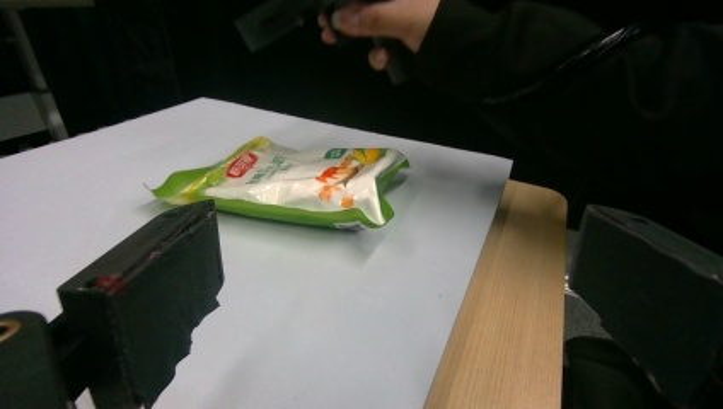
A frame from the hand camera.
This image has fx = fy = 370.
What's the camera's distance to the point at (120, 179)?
Its depth is about 37.8 centimetres.
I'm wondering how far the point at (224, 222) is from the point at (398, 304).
roughly 16.9 centimetres
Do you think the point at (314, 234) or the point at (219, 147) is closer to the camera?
The closer one is the point at (314, 234).
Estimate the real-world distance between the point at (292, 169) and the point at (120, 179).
approx 18.5 centimetres
